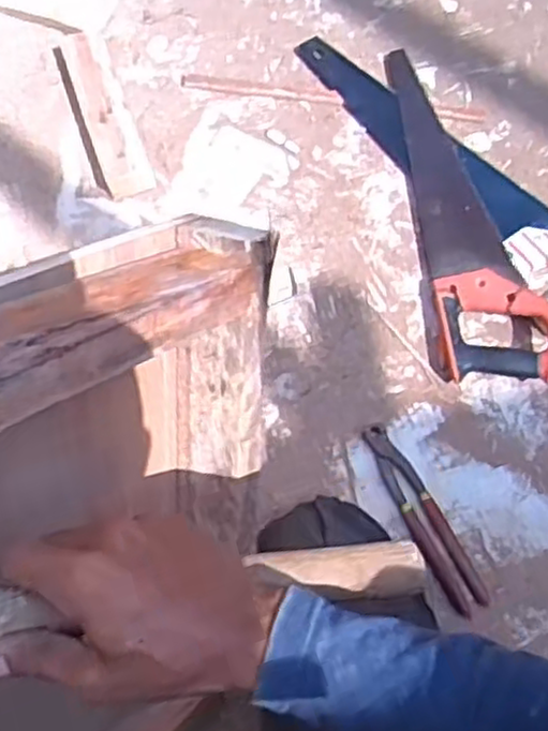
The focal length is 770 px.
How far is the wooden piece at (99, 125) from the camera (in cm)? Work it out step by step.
Endpoints: (72, 34), (134, 196)
True size ≈ 22.5 cm
Size in pixels = sqrt((134 - 72)^2 + (196 - 34)^2) = 173 px
Distance = focal length * true size / size in pixels = 770 * 22.5 / 173 = 100.1 cm
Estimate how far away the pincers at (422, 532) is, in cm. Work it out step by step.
Endpoints: (368, 426), (474, 606)
True size ≈ 22.6 cm
Size in pixels = sqrt((474 - 368)^2 + (606 - 426)^2) = 209 px
Distance = focal length * true size / size in pixels = 770 * 22.6 / 209 = 83.3 cm
